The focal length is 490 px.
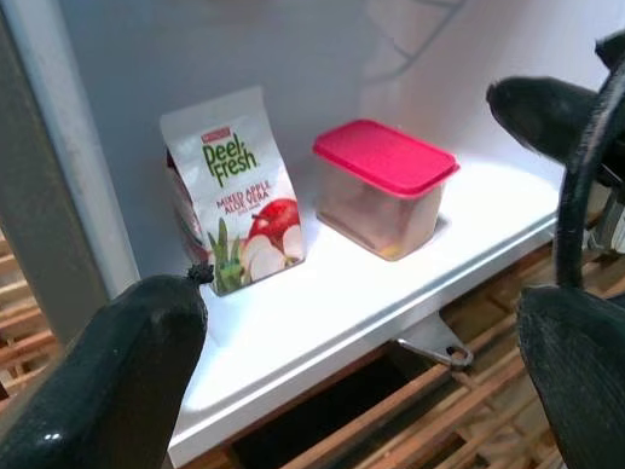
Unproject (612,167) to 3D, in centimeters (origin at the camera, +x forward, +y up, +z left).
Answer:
(17.8, 2.5, -11.1)

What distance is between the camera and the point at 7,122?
5.40 inches

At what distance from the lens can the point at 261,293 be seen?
1.064 ft

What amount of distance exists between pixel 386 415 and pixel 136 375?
0.842ft

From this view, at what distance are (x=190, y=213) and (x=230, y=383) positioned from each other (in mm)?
102

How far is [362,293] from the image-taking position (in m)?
0.329

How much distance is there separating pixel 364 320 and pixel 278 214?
0.087m

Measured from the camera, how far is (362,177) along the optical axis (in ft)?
1.095

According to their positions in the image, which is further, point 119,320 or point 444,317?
point 444,317

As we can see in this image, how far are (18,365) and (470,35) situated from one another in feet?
1.450

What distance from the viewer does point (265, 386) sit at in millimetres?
274

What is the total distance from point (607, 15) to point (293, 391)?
332 millimetres

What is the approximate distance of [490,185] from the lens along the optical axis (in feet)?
1.430

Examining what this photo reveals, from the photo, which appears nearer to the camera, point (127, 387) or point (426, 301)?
point (127, 387)

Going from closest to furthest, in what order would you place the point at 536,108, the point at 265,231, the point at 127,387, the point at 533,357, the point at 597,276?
the point at 127,387 < the point at 533,357 < the point at 536,108 < the point at 265,231 < the point at 597,276

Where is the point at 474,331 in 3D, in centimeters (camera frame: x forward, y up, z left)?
(36.2, -7.3, -12.2)

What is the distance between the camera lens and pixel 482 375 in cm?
32.8

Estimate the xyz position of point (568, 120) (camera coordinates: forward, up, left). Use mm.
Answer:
(178, 42, -94)

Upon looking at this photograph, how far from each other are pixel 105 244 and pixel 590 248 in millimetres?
403

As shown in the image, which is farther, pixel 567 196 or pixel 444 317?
pixel 444 317

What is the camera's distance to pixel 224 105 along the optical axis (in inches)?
11.38

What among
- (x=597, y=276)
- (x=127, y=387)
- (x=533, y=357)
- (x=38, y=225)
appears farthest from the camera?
(x=597, y=276)

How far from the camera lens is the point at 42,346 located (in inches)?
13.40
